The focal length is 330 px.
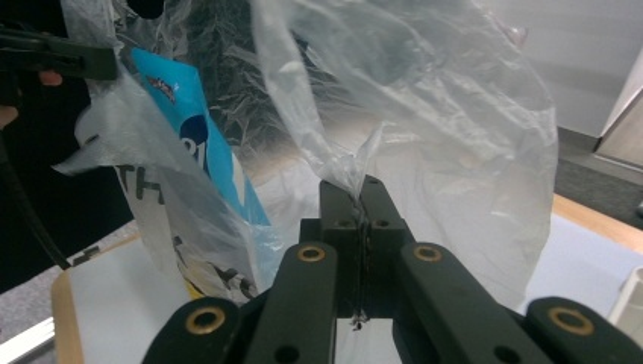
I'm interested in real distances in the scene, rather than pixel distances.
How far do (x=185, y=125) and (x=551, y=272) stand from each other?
37.6 centimetres

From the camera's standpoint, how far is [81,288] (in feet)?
1.281

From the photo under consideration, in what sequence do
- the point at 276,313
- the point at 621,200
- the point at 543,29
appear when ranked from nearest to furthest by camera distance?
the point at 276,313
the point at 621,200
the point at 543,29

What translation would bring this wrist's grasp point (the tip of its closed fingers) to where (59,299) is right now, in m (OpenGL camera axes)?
(-0.315, -0.132, -0.272)

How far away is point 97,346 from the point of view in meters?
0.332

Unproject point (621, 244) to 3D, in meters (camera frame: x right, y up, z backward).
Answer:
(0.330, -0.070, -0.360)

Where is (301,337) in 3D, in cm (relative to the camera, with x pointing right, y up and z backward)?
(-0.3, -2.4, -5.0)

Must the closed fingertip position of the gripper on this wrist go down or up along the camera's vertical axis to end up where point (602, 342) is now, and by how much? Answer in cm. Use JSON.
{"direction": "down", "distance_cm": 1.8}

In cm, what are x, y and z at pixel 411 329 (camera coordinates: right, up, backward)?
(1.8, -3.0, -6.6)

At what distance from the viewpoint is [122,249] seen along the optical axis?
1.416ft

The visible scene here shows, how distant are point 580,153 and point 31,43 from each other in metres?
1.833

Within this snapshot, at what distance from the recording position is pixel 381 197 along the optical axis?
9.6cm

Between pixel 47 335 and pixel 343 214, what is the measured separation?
1515mm

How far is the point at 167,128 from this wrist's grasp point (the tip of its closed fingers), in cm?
15.7

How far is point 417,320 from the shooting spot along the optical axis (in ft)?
0.208

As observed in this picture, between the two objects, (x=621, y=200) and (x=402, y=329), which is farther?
(x=621, y=200)

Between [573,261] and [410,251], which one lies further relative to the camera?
[573,261]

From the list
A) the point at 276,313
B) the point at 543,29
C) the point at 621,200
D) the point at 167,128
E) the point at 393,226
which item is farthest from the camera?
the point at 543,29

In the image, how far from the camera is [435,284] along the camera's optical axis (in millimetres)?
61

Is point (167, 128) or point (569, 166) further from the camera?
point (569, 166)

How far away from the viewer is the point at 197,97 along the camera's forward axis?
0.196 metres

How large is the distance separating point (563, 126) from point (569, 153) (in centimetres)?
14.4

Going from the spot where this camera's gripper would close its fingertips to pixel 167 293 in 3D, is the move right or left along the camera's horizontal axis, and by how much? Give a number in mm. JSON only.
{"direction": "left", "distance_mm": 183}

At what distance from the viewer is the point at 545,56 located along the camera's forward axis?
1.430m

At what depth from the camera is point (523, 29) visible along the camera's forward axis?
143.2cm

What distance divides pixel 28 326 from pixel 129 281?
1199mm

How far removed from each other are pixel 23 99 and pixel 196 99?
0.169m
